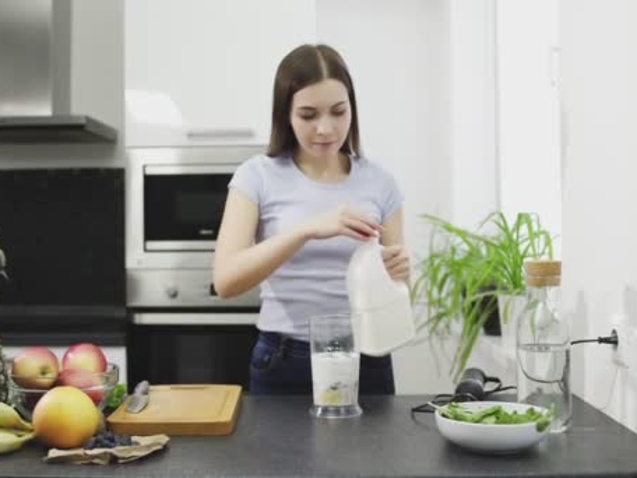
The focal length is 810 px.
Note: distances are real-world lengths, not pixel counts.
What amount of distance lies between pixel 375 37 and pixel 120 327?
1.50 m

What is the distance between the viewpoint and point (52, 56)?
2982 mm

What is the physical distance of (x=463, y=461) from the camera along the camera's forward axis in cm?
112

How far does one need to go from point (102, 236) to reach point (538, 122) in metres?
1.71

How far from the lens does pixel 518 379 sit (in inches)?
54.8

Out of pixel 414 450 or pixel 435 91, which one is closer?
pixel 414 450

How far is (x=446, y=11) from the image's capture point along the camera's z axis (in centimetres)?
312

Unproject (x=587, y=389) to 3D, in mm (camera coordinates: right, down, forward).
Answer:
(570, 318, 1735)

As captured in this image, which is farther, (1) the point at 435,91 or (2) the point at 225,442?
(1) the point at 435,91

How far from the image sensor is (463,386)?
1439 mm

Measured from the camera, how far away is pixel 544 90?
2675mm

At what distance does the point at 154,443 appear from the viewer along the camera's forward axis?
1.14 m

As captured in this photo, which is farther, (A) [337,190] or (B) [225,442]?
(A) [337,190]

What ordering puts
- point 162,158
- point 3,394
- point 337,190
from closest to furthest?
point 3,394, point 337,190, point 162,158

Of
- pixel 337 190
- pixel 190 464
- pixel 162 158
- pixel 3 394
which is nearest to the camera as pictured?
pixel 190 464

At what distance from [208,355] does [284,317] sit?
1.16 meters

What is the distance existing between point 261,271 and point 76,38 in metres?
2.02

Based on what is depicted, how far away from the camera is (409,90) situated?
3232 mm

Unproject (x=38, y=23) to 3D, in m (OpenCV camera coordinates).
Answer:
(-1.04, -0.80, 2.97)

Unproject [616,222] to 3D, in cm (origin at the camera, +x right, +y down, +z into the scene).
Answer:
(56, -3, 155)

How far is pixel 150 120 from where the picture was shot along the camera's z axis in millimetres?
2834

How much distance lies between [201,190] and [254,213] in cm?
127

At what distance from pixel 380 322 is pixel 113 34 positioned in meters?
2.22
